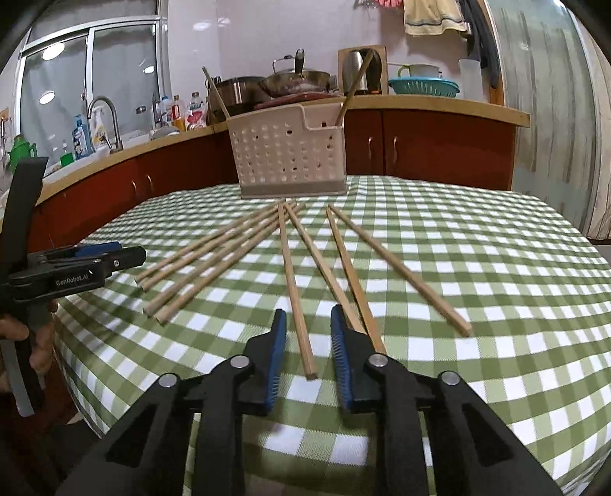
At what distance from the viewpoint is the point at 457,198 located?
315 millimetres

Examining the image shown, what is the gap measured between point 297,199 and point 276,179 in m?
0.047

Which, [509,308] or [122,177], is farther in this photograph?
[122,177]

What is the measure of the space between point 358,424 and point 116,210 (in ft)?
2.923

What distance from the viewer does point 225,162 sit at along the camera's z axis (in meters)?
0.965

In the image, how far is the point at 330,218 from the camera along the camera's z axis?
276 millimetres

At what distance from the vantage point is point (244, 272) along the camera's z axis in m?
0.200

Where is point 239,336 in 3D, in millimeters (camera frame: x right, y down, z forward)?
(-41, 55, 138)

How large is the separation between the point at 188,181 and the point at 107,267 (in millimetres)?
851

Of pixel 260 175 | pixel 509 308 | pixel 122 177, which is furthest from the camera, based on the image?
pixel 122 177

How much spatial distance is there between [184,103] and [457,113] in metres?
1.340

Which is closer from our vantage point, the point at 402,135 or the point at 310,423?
the point at 310,423

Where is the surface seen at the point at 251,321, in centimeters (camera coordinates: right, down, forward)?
(-3.5, 4.7, 14.8)

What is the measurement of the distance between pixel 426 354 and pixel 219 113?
1219mm

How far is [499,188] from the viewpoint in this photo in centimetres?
45.8

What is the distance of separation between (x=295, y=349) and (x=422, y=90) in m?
0.929

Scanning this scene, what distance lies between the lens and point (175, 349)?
128mm

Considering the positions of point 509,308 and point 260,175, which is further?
point 260,175

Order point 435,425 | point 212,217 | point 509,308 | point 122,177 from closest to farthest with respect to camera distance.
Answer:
point 435,425 < point 509,308 < point 212,217 < point 122,177

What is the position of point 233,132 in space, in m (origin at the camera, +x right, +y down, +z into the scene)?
(-0.117, -0.188, 0.347)

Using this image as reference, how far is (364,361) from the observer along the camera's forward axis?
7.9cm

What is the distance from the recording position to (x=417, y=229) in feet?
0.778

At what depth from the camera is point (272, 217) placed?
29.6 cm
